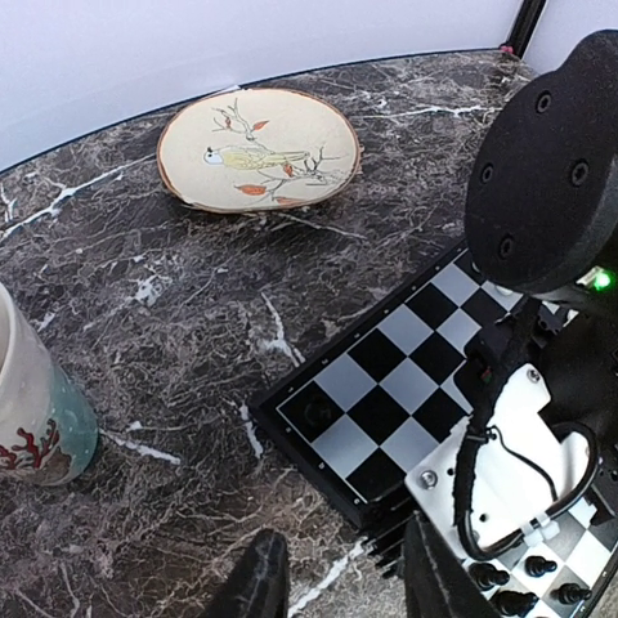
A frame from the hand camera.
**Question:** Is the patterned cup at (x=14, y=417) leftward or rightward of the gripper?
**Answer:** For the patterned cup, it's left.

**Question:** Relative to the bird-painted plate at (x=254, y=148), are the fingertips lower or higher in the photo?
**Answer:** The fingertips are lower in the photo.

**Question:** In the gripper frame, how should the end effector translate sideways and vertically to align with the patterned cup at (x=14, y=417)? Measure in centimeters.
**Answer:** The sideways and vertical offset from the gripper's axis to the patterned cup at (x=14, y=417) is 15.1 centimetres to the left and 2.4 centimetres down.

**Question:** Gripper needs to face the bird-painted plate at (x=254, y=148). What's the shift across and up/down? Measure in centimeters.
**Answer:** Move 8.7 centimetres to the left and 6.6 centimetres up to align with the bird-painted plate.

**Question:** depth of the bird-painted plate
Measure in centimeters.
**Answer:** Somewhere near 41.9 centimetres.

